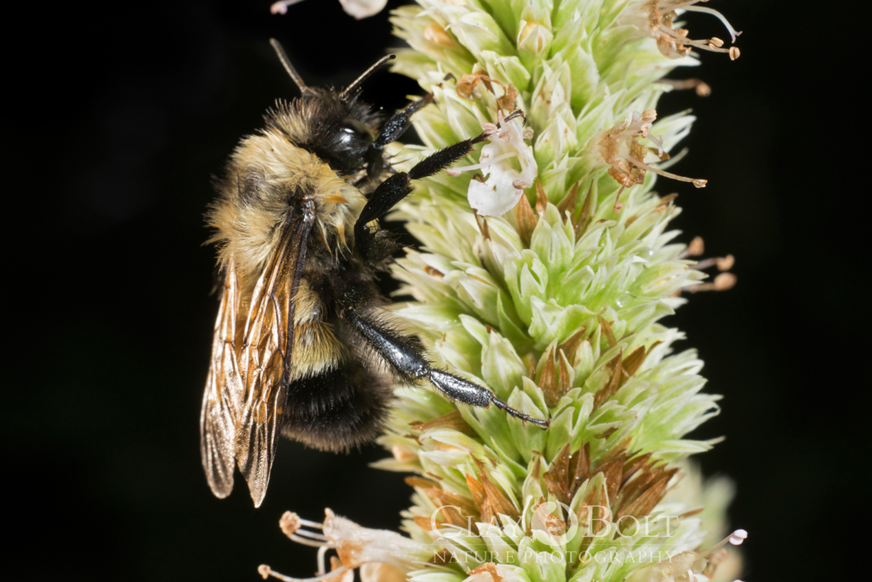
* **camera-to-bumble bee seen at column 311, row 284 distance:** 3.9 cm
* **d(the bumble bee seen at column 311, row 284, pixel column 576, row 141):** 1.1 cm
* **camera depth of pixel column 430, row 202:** 3.7 cm
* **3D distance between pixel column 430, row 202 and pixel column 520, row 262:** 0.5 cm
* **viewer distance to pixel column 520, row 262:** 3.4 cm
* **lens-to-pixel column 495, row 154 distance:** 3.4 cm
